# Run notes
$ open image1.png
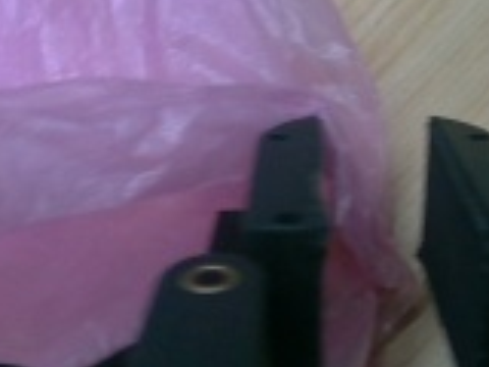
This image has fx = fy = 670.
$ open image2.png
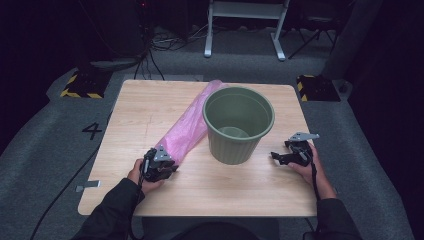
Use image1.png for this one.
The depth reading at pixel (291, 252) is 74 mm.
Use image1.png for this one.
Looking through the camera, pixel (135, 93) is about 111 mm away.
